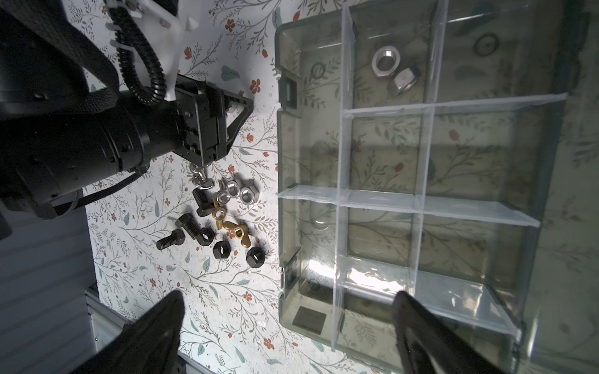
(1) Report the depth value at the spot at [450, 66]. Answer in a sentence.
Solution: The range from the camera to the spot at [450, 66] is 7.1 inches.
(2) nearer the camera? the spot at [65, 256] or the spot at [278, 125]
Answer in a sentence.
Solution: Measured from the camera, the closer of the spot at [65, 256] and the spot at [278, 125] is the spot at [278, 125].
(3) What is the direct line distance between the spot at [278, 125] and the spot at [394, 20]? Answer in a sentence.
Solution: The direct distance between the spot at [278, 125] and the spot at [394, 20] works out to 5.1 inches.
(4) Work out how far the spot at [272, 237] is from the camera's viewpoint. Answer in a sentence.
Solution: Seen from the camera, the spot at [272, 237] lies at a depth of 11.4 inches.
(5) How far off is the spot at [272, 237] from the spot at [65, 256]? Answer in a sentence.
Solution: A straight line from the spot at [65, 256] to the spot at [272, 237] would be 25.0 inches long.
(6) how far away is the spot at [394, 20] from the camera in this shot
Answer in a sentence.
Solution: The depth at the spot at [394, 20] is 7.1 inches.
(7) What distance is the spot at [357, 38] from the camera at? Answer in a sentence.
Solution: Relative to the camera, the spot at [357, 38] sits at a depth of 8.1 inches.
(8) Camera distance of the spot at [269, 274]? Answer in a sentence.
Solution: From the lens, the spot at [269, 274] is about 11.9 inches away.
